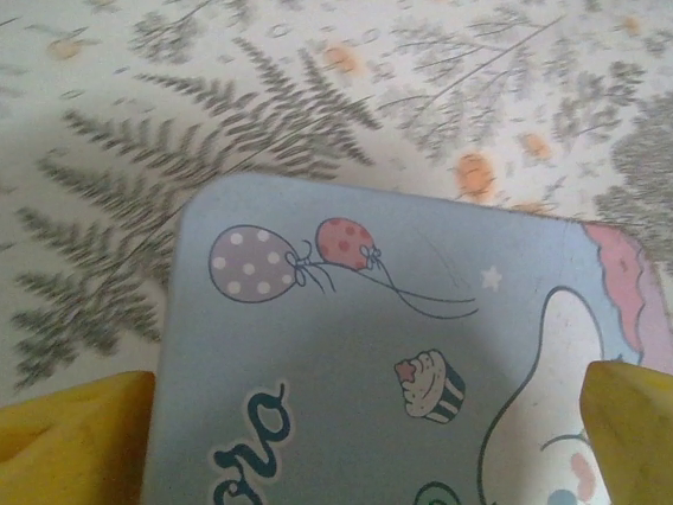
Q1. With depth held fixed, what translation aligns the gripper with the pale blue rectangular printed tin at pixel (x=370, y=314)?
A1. left by 0.0 cm and up by 1.4 cm

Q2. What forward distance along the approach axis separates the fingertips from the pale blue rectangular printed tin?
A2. 0.6 cm

